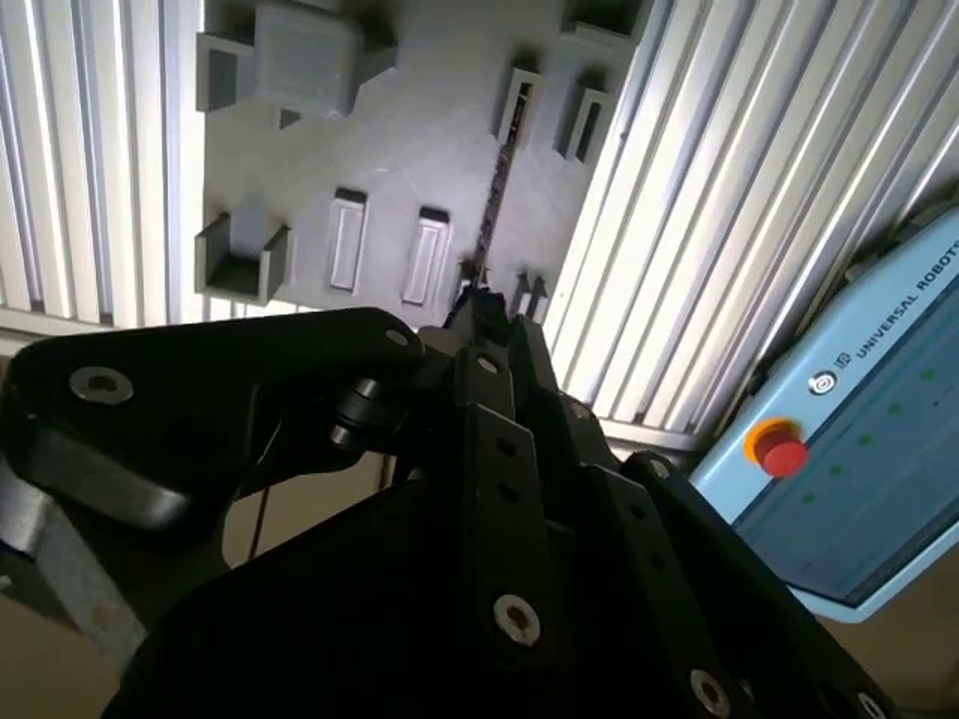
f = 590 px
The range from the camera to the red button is 36.4 cm.
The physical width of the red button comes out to 2.8 cm.
